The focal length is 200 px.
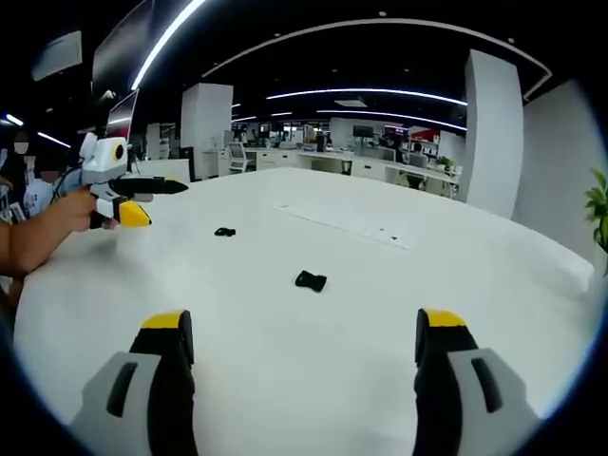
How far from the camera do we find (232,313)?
0.157 meters

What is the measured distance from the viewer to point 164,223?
1.064ft

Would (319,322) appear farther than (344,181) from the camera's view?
No

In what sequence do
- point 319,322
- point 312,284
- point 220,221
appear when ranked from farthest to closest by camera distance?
point 220,221 → point 312,284 → point 319,322

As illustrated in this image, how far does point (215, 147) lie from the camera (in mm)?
4081

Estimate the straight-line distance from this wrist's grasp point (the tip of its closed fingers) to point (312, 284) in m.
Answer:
0.068

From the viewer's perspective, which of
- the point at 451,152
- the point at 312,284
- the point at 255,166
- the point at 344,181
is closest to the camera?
the point at 312,284

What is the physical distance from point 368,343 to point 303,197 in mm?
410

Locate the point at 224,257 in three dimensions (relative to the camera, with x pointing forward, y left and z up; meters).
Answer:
(0.237, 0.099, -0.039)

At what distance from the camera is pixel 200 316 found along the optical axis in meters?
0.148

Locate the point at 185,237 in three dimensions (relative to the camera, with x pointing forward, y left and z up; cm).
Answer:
(27.8, 18.5, -1.7)

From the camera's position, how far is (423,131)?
4335 millimetres

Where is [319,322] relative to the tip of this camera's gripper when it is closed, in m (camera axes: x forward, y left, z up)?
(0.027, -0.003, -0.025)

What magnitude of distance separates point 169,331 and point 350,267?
20.1 centimetres

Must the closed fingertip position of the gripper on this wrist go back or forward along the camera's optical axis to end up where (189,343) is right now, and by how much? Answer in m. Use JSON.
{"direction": "back", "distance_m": 0.050}

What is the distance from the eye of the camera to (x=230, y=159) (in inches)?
132.54

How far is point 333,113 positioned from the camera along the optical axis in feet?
16.001

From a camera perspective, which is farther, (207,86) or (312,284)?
(207,86)

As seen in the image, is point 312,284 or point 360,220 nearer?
point 312,284

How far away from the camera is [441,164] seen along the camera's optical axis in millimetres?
3700

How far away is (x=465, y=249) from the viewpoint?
0.273 meters

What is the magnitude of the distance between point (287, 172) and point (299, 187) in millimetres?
320

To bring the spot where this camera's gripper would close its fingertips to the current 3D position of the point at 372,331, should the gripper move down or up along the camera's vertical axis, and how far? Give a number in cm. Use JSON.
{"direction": "down", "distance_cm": 3.2}

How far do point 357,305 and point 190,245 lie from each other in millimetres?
236

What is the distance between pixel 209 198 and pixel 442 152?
580.7 cm

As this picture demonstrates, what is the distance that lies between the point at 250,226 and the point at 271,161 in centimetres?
280.3

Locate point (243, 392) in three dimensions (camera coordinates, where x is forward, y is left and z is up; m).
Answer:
(0.092, 0.038, -0.107)
